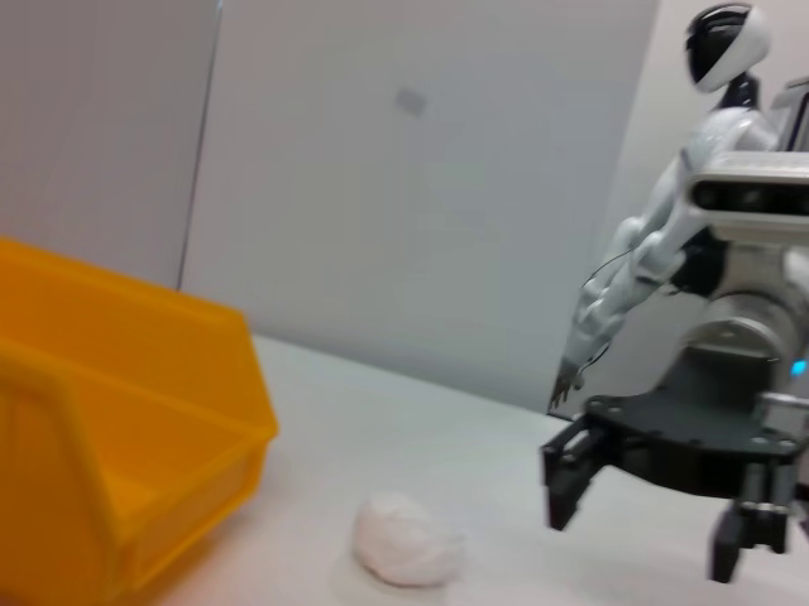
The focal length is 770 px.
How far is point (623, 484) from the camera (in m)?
0.610
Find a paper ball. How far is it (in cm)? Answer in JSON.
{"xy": [407, 542], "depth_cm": 40.6}
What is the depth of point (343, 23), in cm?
70.8
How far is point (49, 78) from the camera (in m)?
0.702
